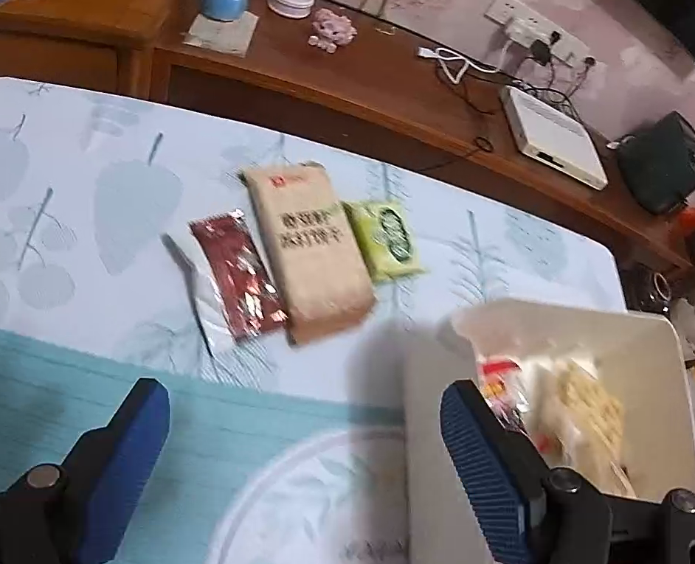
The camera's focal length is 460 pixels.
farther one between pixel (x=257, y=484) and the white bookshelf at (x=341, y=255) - Not in frame
table in frame - Yes
shallower of pixel (x=575, y=227) and pixel (x=210, y=484) - Pixel (x=210, y=484)
tan pack (x, y) - (x=314, y=253)
d(the small green pack at (x=388, y=242), pixel (x=313, y=214)) - 5.7 cm
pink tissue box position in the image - Pink tissue box not found
pixel of the wooden TV cabinet - (x=377, y=80)
